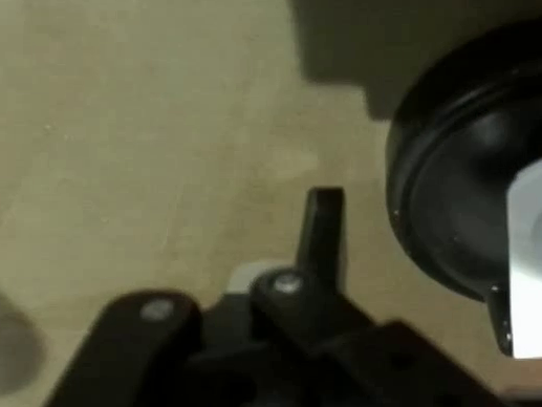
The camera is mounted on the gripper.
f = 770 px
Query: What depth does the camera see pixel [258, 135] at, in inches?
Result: 8.7 in
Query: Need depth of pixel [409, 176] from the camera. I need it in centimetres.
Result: 18.5 cm
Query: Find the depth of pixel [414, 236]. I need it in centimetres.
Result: 19.7 cm
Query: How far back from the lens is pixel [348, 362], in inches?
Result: 3.7 in
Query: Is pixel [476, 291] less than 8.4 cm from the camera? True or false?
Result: false
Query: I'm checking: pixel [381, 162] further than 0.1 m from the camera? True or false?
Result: true
